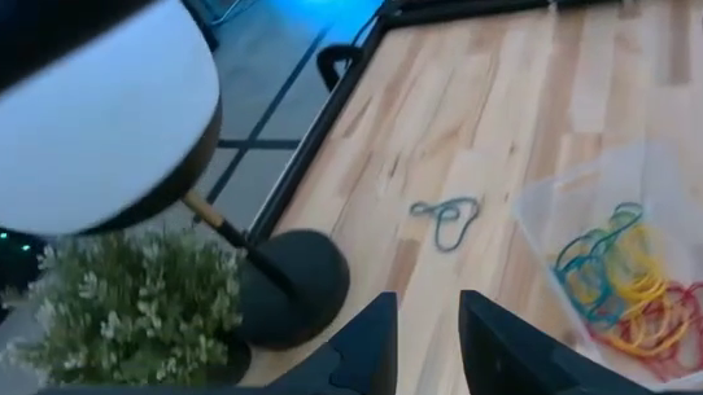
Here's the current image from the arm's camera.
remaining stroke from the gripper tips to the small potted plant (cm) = 19.8
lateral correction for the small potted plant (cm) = 21.7 to the left
